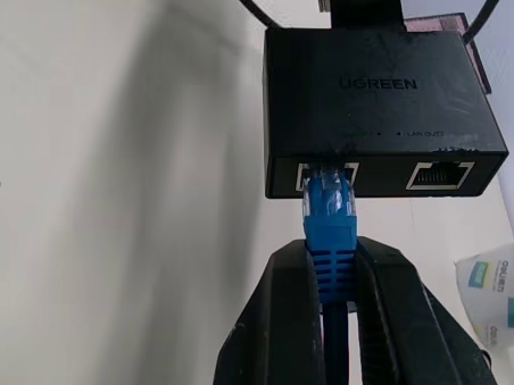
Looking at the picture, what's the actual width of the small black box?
6.0cm
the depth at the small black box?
11.9cm
